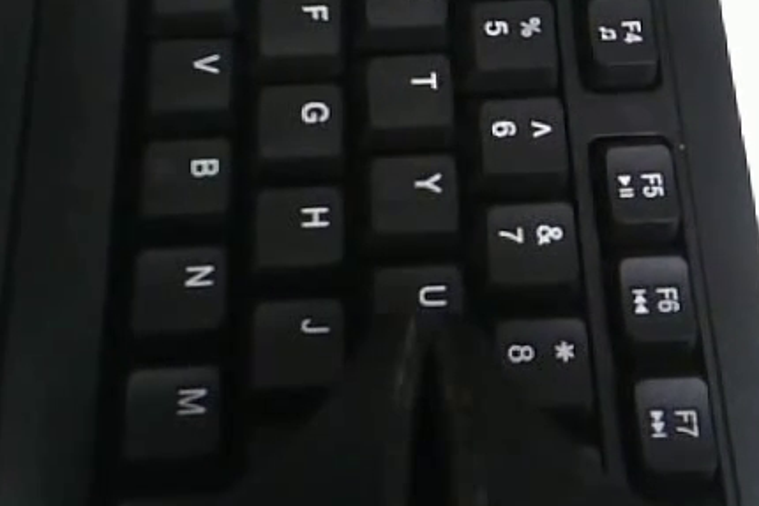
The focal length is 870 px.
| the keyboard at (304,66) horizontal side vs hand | Left |
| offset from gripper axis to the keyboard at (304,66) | Left: 0.021 meters, up: 0.039 meters |
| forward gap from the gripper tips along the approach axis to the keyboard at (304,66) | 0.051 meters |
